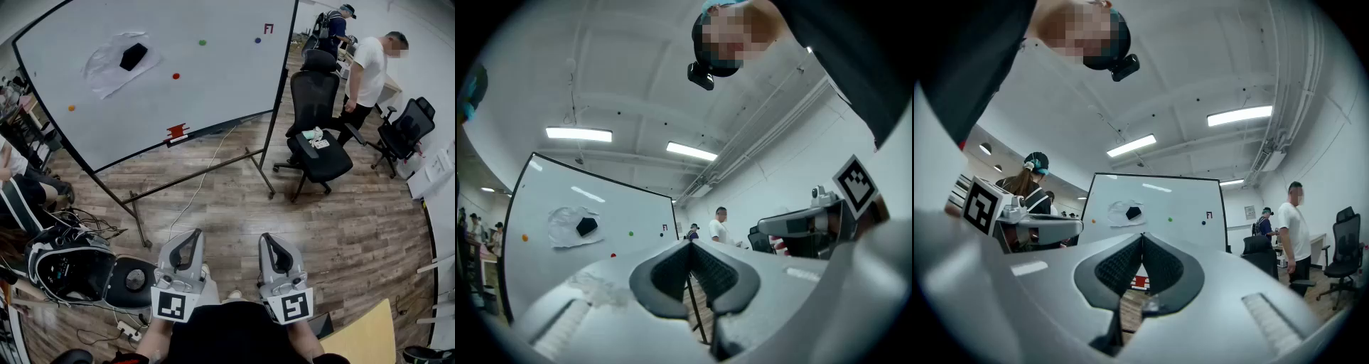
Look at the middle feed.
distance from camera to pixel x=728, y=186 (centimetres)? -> 354.0 centimetres
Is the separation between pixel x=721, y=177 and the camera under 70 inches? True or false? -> false
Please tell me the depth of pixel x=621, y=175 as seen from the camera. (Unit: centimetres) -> 322.5 centimetres
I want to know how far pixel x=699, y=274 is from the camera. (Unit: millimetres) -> 86 millimetres
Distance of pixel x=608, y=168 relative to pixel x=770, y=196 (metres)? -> 4.652 metres
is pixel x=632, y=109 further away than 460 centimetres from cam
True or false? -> false
